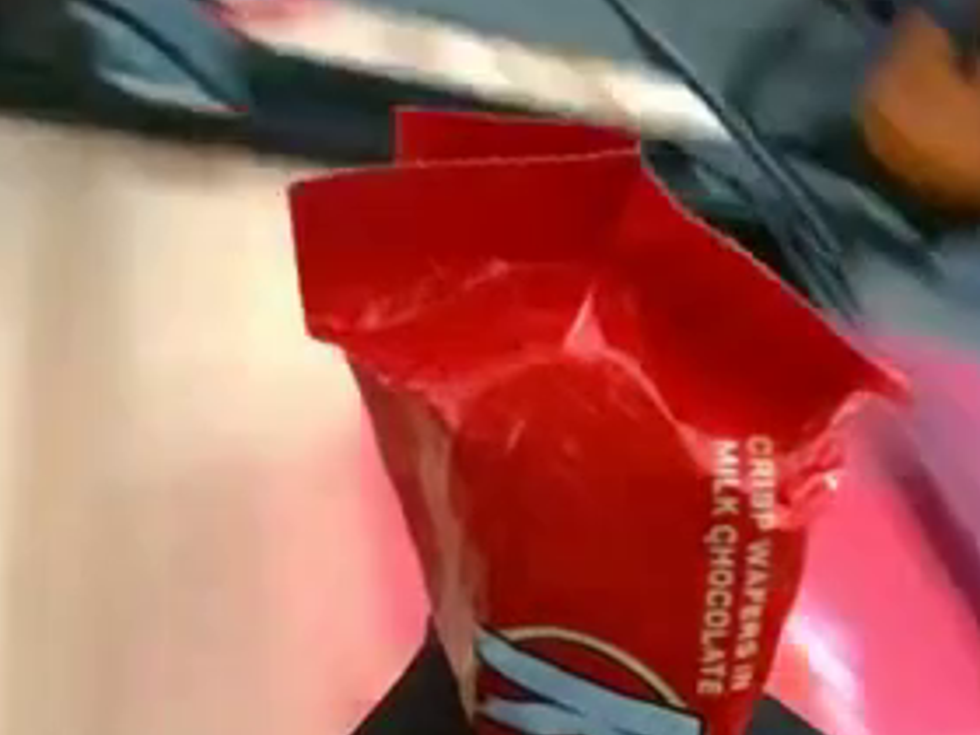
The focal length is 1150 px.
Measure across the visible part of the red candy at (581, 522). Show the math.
Actual size ≈ 2.9 cm
Edge pixels: (425, 572), (845, 440)
Size in the image = sqrt((845 - 425)^2 + (572 - 440)^2) = 440 px
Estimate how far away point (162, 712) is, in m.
0.30
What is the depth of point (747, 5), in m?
3.44
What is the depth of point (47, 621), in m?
0.31
